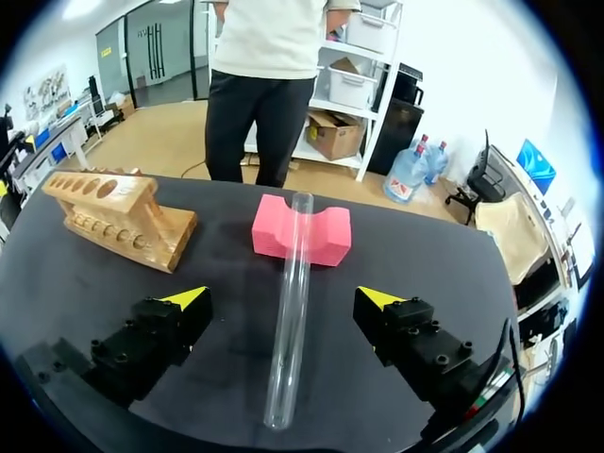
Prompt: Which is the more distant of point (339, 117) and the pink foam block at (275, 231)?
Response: Point (339, 117)

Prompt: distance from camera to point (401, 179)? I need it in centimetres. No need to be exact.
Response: Roughly 127 centimetres

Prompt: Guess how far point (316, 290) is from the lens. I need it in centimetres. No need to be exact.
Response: Roughly 16 centimetres

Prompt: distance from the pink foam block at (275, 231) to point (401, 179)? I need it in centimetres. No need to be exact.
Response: Roughly 141 centimetres

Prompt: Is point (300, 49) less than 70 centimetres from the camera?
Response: Yes

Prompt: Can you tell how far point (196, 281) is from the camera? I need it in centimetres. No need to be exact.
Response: Roughly 16 centimetres

